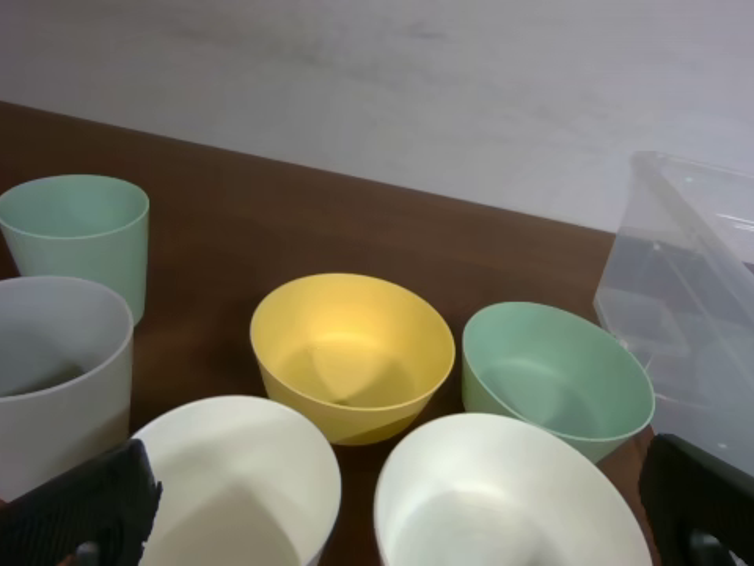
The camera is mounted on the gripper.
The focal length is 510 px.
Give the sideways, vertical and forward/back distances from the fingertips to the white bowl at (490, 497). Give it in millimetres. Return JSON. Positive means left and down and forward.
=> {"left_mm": -47, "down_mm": 149, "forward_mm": 123}
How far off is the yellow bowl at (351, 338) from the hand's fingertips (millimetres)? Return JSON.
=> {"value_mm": 266}
